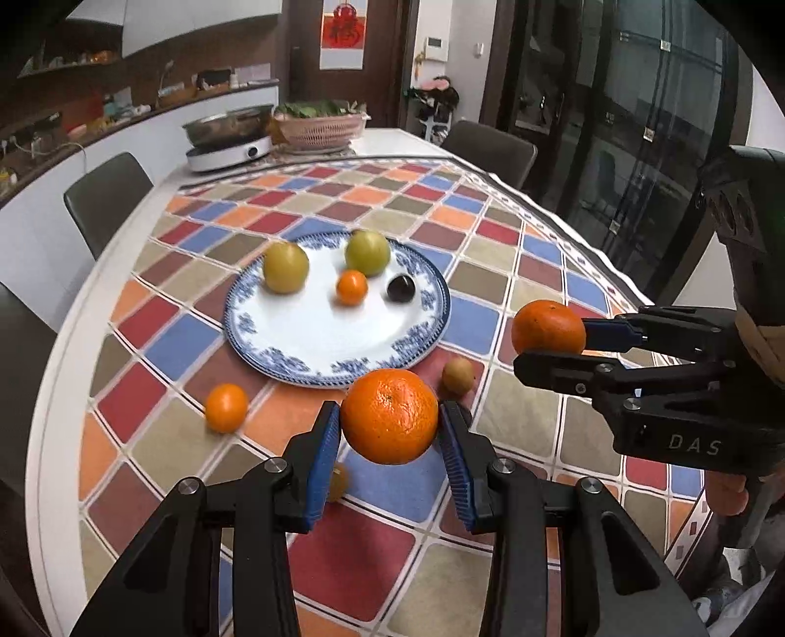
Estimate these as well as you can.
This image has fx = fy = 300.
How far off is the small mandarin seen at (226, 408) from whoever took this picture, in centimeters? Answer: 17.9 cm
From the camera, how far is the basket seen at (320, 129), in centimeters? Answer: 59.9 cm
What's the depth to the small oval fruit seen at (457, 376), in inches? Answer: 8.6 in
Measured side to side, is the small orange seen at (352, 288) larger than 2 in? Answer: nope
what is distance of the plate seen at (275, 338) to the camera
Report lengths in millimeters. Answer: 246 mm
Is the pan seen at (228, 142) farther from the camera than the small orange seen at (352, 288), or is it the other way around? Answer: the pan
